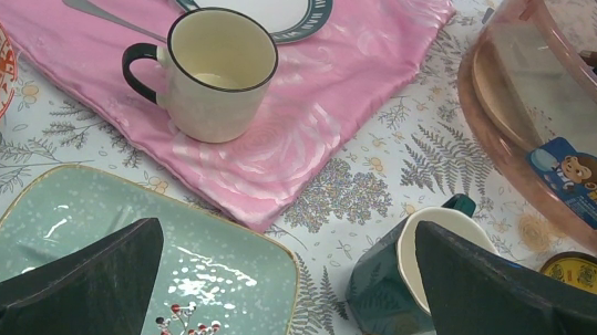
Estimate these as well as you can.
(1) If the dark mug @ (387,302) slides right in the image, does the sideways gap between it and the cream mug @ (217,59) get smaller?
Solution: no
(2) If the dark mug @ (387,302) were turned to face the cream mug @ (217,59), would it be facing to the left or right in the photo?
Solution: left
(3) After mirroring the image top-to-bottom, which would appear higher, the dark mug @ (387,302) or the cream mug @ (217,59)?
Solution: the dark mug
